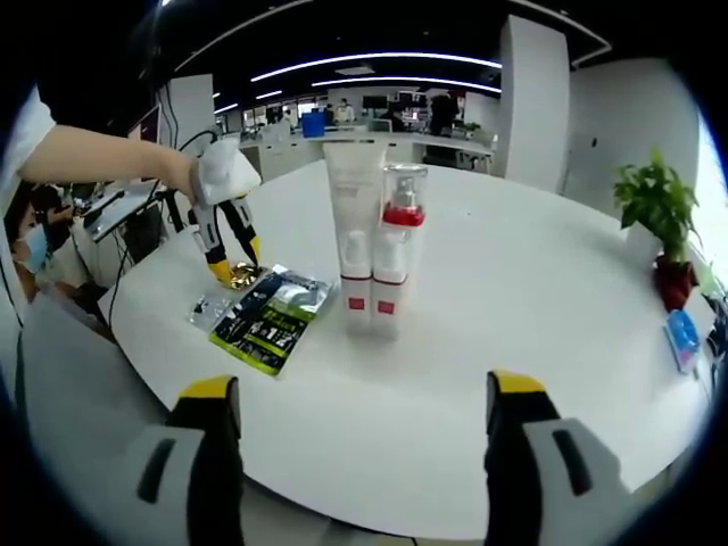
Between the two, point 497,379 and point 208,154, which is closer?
point 497,379

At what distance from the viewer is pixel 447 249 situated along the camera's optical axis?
0.393 meters

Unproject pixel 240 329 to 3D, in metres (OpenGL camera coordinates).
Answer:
(-0.145, -0.068, -0.254)

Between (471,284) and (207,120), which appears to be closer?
(471,284)

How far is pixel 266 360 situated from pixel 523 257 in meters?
0.444

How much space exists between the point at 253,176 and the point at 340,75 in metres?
5.813

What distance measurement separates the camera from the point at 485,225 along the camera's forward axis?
0.475m

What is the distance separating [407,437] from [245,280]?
0.297 m

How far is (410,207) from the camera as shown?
205 mm

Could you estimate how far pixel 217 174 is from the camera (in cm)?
21.5

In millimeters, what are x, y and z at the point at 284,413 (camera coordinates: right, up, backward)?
(-69, -126, -178)

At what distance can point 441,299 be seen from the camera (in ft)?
0.965

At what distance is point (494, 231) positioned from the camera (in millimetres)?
453

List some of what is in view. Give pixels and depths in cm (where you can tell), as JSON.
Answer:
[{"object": "gold sachet", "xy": [240, 273], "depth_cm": 33.8}, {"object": "pack", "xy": [269, 317], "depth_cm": 27.1}, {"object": "potted plant", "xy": [659, 209]}, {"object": "tube", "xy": [355, 234], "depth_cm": 19.9}]

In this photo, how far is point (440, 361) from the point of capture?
0.222 meters

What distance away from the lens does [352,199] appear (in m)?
0.219

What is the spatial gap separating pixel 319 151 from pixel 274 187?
2.204 meters

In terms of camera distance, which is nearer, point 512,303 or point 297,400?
point 297,400
